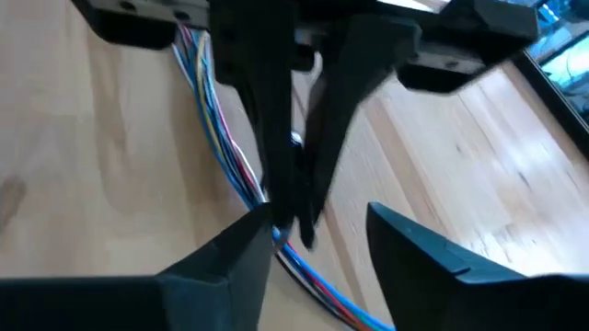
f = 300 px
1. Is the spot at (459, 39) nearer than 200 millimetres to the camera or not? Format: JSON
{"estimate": true}
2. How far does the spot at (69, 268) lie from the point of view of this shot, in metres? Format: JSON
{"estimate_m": 0.143}
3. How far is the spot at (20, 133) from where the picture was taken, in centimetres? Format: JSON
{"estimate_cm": 16.2}
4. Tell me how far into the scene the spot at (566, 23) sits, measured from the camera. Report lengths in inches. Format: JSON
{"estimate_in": 105.6}
